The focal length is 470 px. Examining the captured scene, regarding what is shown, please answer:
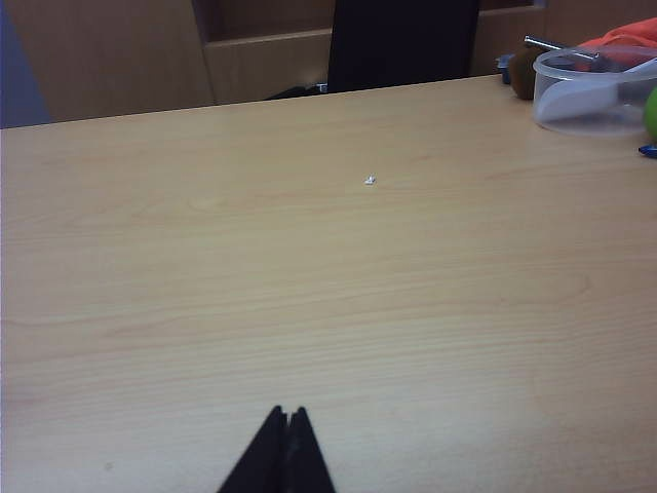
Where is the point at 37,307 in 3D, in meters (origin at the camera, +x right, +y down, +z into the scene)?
(-0.242, 0.051, 0.382)

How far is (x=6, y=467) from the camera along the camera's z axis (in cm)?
25.7

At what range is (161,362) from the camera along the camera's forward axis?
1.038 feet

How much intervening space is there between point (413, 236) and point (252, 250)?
0.481 feet

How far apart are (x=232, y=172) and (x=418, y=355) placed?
1.244ft

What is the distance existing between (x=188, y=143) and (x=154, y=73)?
898mm

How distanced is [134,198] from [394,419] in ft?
1.371

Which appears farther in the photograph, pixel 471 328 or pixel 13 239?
pixel 13 239

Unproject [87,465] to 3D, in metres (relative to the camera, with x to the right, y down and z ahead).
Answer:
(-0.134, 0.120, 0.254)

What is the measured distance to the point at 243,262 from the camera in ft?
1.346

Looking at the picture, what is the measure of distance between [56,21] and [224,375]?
58.02 inches

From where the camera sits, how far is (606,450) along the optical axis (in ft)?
0.768

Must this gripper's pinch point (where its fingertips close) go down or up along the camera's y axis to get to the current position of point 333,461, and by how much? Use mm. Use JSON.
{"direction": "down", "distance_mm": 75}

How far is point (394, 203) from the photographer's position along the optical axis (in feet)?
1.559

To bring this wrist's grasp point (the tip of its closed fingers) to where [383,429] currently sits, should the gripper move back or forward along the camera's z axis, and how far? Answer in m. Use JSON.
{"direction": "forward", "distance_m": 0.161}

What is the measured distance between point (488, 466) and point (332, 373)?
10.3cm

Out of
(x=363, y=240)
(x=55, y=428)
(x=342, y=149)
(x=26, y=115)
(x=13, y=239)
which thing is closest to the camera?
(x=55, y=428)

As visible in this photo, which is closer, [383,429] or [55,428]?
[383,429]

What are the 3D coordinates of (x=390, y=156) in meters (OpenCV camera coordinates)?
(0.070, -0.110, 0.583)

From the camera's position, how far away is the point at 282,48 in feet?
4.715

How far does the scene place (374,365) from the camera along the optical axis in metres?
0.296

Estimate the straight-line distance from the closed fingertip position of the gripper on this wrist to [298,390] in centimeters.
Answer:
19.6

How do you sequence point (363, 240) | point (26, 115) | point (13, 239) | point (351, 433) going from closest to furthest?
point (351, 433) → point (363, 240) → point (13, 239) → point (26, 115)

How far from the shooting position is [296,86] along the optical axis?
4.808ft

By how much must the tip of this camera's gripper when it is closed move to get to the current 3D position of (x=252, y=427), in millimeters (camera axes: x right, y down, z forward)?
(-38, 66, 169)

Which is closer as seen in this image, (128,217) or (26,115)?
(128,217)

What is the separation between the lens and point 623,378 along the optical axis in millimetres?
270
